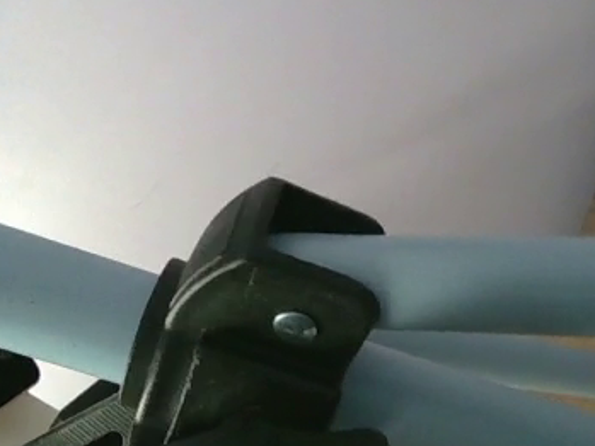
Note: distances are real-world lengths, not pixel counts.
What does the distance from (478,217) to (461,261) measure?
2.072ft

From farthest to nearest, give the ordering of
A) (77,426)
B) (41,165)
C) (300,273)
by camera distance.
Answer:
(41,165), (77,426), (300,273)

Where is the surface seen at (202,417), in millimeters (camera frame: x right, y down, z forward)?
(-13, 27, 90)

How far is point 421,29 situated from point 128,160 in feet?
1.064

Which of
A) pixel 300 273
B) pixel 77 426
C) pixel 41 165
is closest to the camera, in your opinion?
pixel 300 273

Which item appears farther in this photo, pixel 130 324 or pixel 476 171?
pixel 476 171

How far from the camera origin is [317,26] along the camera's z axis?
0.685m

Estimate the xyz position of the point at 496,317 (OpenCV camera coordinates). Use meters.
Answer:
(0.026, 0.012, 0.086)

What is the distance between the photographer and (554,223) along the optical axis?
69.7 cm

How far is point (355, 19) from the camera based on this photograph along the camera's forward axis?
2.255ft

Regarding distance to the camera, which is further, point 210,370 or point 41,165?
point 41,165

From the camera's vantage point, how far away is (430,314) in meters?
0.086

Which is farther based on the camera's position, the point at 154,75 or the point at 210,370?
the point at 154,75

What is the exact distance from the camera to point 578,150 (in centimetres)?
69.9

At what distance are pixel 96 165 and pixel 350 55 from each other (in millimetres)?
276

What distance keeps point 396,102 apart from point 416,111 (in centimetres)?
2.3

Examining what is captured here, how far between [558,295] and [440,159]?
24.56 inches

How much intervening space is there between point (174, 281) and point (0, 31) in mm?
660

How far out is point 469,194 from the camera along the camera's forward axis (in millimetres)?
693

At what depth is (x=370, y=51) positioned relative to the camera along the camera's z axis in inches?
27.10

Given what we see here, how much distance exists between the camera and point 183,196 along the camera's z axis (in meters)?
0.677

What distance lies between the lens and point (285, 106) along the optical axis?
0.683m

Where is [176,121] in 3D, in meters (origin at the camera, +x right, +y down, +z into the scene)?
(-0.119, -0.099, 0.677)
